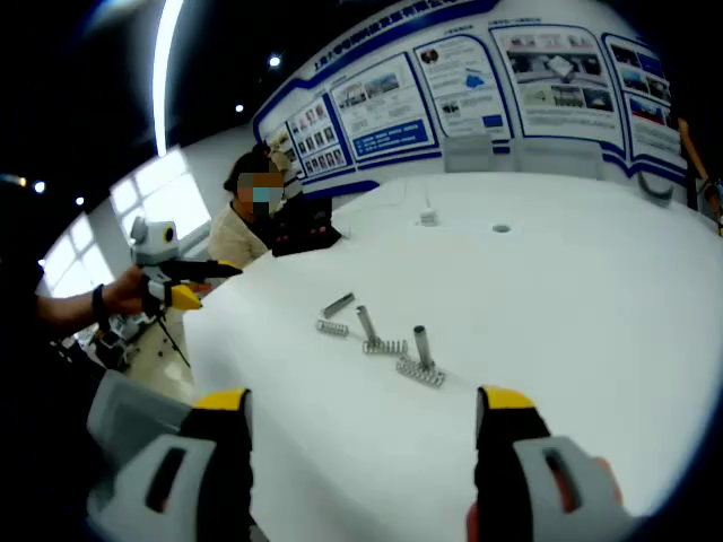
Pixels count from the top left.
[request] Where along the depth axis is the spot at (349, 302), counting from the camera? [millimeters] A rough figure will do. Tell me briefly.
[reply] Roughly 378 millimeters from the viewpoint.
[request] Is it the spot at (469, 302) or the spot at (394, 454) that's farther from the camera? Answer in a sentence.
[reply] The spot at (469, 302) is further.
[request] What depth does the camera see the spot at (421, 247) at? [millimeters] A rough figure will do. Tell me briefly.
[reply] About 456 millimeters from the camera.
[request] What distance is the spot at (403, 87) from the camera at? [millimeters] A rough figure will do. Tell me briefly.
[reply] 1703 millimeters or so.
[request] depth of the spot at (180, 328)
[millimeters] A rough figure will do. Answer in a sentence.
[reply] That's 2323 millimeters.
